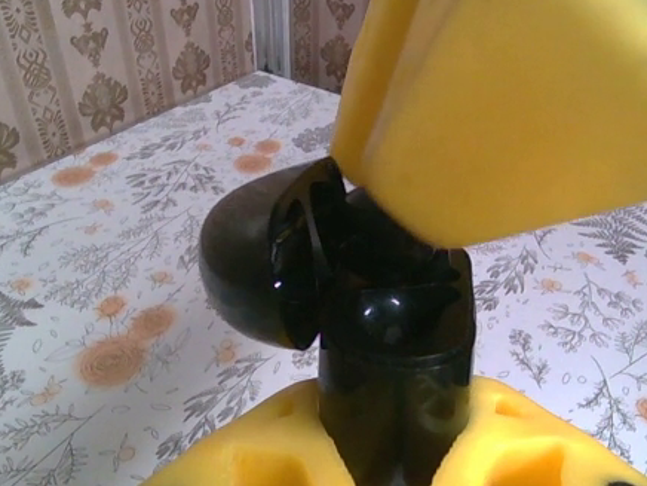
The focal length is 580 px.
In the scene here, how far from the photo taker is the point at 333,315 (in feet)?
0.262

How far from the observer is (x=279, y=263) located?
0.251 ft

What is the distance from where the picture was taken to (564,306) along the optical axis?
0.461 metres

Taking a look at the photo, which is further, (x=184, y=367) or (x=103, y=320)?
(x=103, y=320)

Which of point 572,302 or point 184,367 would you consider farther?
point 572,302

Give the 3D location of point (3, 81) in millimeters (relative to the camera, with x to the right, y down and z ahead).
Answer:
(-322, -164, 606)

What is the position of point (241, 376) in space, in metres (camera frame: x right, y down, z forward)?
(-0.056, 0.091, 0.412)

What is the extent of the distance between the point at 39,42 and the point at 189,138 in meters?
0.178

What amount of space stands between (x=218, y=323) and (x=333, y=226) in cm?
37.9

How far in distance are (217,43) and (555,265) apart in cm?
56.7

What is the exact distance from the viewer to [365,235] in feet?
0.271

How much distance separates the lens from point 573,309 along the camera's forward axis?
0.458m

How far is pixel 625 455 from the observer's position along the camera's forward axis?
0.355m

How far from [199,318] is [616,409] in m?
0.307

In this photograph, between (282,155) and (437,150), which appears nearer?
(437,150)

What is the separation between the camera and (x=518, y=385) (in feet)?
1.316

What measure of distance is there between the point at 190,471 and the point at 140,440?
1.080 feet

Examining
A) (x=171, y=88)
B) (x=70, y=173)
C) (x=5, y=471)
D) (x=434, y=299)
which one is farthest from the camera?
(x=171, y=88)

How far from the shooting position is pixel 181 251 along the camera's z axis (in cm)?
52.0

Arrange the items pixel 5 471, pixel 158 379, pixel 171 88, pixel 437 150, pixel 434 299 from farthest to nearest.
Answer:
pixel 171 88
pixel 158 379
pixel 5 471
pixel 434 299
pixel 437 150

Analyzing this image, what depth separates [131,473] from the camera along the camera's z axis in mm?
357

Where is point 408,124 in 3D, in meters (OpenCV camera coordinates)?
(0.009, -0.012, 0.059)
